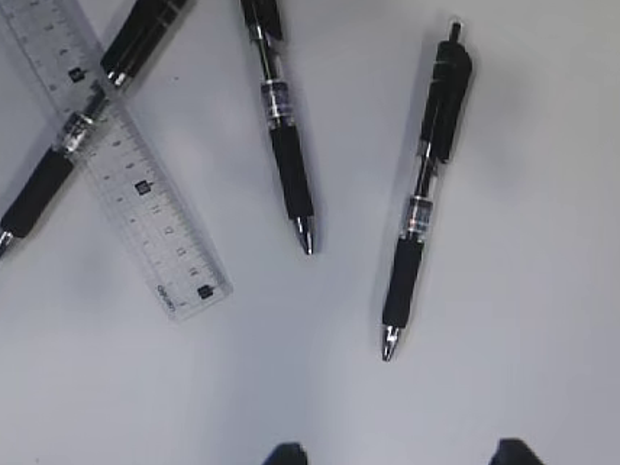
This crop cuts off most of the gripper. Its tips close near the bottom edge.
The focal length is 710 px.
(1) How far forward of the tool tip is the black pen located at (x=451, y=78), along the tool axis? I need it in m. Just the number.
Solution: 0.214
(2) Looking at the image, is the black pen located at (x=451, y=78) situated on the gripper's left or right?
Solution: right
